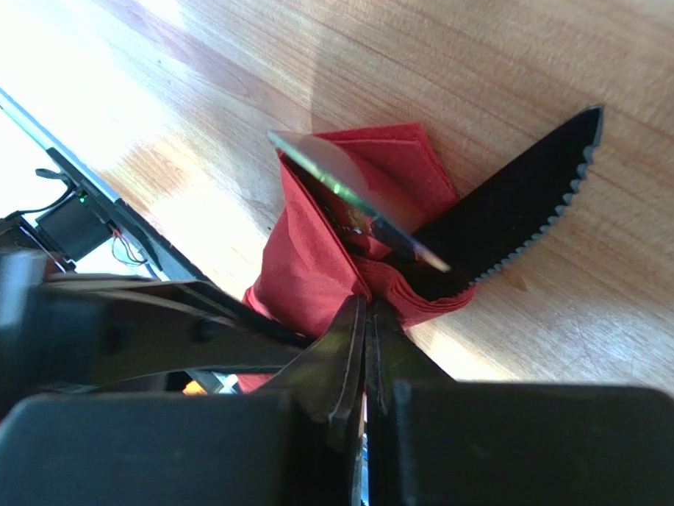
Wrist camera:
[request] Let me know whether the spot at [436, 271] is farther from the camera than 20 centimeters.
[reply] no
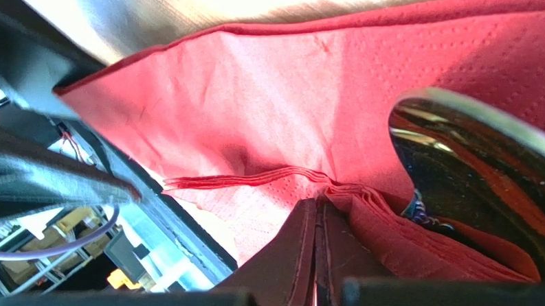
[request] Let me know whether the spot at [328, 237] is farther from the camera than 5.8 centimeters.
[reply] yes
